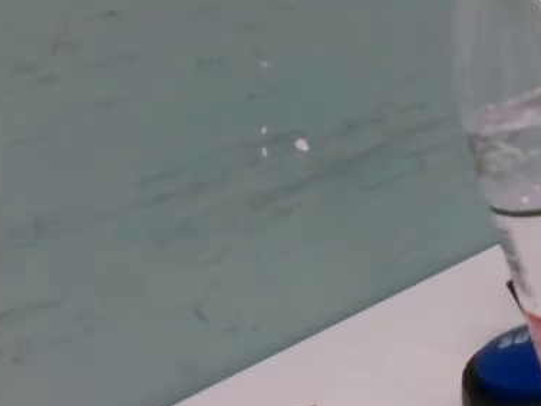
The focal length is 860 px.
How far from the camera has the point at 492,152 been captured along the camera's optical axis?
0.841 feet

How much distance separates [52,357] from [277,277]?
0.498 feet

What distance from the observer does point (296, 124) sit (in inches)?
22.46

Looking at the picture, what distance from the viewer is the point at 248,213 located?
563 millimetres

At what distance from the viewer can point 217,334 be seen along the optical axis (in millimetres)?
560

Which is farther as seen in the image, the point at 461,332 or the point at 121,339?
the point at 121,339

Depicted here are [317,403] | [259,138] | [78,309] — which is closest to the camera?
[317,403]

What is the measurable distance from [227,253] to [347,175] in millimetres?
99

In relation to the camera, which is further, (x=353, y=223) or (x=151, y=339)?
(x=353, y=223)

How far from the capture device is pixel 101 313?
0.533 metres

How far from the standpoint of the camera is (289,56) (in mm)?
565

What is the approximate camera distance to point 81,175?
52.4 centimetres

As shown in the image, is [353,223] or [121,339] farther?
[353,223]

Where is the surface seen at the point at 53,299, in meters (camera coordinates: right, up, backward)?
(-0.131, -0.058, -0.523)

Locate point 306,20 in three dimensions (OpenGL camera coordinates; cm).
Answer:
(2.4, 11.9, -56.8)

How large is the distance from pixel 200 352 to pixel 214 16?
0.214m

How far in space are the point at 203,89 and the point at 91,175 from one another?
0.290 ft

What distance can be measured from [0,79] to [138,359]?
0.188 metres

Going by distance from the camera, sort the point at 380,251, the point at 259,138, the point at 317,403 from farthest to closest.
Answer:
1. the point at 380,251
2. the point at 259,138
3. the point at 317,403

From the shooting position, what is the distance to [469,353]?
1.551ft

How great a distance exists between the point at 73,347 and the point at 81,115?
0.141m

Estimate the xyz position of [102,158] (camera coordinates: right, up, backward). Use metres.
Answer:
(-0.102, 0.027, -0.527)

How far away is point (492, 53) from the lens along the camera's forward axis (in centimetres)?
25.2
